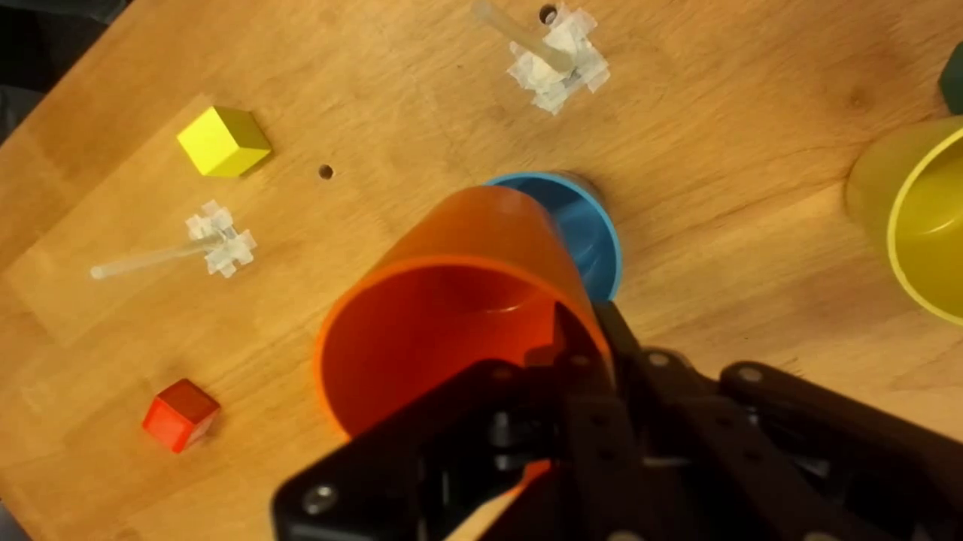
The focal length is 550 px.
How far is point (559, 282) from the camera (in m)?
0.14
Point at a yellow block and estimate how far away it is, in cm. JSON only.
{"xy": [222, 140], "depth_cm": 32.2}
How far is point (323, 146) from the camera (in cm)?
33.8
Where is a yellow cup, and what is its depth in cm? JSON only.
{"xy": [904, 188], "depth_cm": 19.0}
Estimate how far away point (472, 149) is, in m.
0.31
